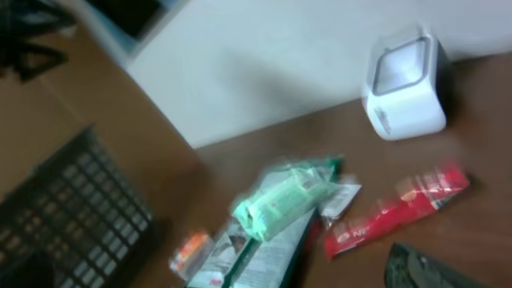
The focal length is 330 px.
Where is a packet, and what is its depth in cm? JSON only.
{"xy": [428, 189], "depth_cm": 33.6}
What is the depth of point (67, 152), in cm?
60.2
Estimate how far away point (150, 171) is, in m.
1.03
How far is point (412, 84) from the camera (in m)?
0.40
